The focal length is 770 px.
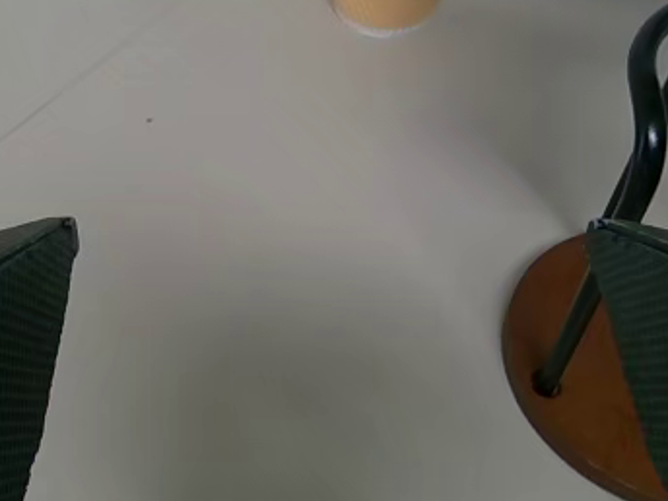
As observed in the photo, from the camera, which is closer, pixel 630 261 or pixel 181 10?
pixel 630 261

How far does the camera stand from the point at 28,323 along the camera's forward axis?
0.08 metres

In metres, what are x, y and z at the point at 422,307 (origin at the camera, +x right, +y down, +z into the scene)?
(0.031, 0.020, 0.285)

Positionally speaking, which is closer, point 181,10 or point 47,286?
point 47,286

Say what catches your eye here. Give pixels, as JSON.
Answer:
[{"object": "holder", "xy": [608, 366]}]

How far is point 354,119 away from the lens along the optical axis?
34.4 cm

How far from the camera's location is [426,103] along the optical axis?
349 mm

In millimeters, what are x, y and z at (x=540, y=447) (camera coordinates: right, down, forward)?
(65, 62, 257)

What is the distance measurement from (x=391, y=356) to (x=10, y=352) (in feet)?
0.67

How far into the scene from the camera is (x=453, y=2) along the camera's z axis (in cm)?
39.2

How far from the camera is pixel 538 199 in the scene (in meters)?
0.31

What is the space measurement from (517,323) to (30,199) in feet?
0.66

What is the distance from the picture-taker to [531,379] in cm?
26.4

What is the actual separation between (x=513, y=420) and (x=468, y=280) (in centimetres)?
5.4

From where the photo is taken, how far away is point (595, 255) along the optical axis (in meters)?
0.11

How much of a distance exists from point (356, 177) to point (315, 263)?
0.157 feet

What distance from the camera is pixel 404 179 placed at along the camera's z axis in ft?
1.05

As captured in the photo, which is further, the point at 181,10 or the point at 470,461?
the point at 181,10
